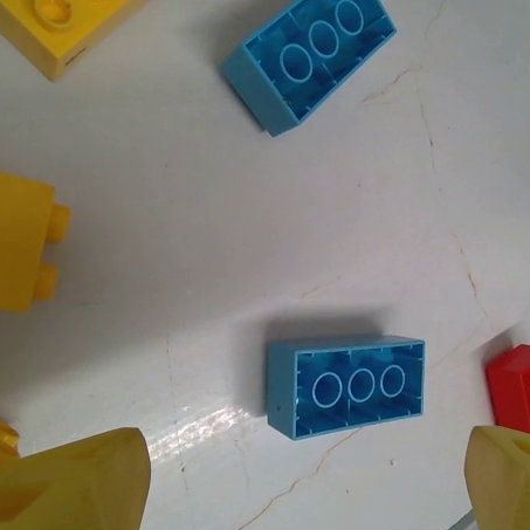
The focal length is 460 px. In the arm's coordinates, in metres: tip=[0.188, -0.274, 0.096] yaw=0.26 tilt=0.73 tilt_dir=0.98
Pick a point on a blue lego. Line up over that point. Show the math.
Blue lego: at (343, 383)
Spot straight below the gripper: (179, 383)
Gap right in the image ≈ 0.056 m
Gap up in the image ≈ -0.004 m
Image right, in the arm's axes = (cos(yaw), sin(yaw)) = (cos(0.26), sin(0.26)) = (0.966, 0.257)
Image up, in the arm's axes = (-sin(yaw), cos(yaw)) = (-0.257, 0.966)
Move = gap right × image right + gap up × image up = 0.056 × (0.966, 0.257) + (-0.004) × (-0.257, 0.966) = (0.055, 0.011) m
Target = tip + move = (0.188, -0.274) + (0.055, 0.011) = (0.243, -0.263) m
Distance to move = √(0.055² + 0.011²) = 0.056 m
Lined up already (within 0.02 m)? 0.056 ≥ 0.02, so no
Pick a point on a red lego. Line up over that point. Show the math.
Red lego: at (523, 377)
Spot straight below the gripper: (179, 383)
Gap right in the image ≈ 0.168 m
Gap up in the image ≈ -0.015 m
Image right, in the arm's axes = (cos(yaw), sin(yaw)) = (cos(0.26), sin(0.26)) = (0.966, 0.257)
Image up, in the arm's axes = (-sin(yaw), cos(yaw)) = (-0.257, 0.966)
Move = gap right × image right + gap up × image up = 0.168 × (0.966, 0.257) + (-0.015) × (-0.257, 0.966) = (0.166, 0.029) m
Target = tip + move = (0.188, -0.274) + (0.166, 0.029) = (0.354, -0.245) m
Distance to move = √(0.166² + 0.029²) = 0.169 m
Lined up already (within 0.02 m)? 0.169 ≥ 0.02, so no
